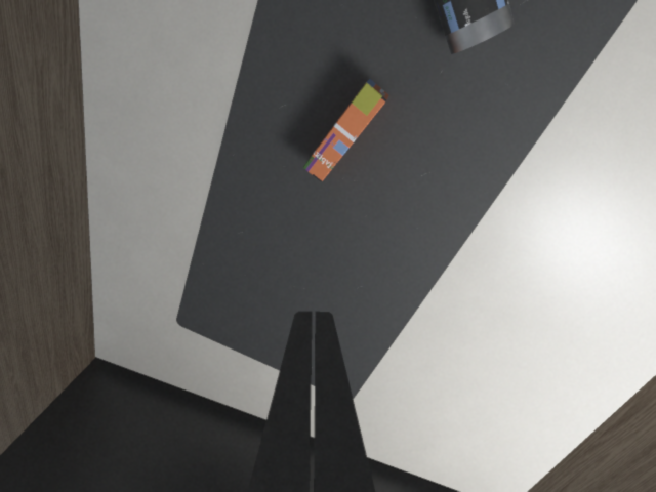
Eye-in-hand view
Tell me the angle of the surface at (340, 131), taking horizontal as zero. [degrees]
0
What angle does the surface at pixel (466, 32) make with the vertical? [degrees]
64
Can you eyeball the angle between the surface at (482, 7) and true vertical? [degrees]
82
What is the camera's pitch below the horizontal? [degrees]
59
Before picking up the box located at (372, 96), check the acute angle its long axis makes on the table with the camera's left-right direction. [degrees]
53
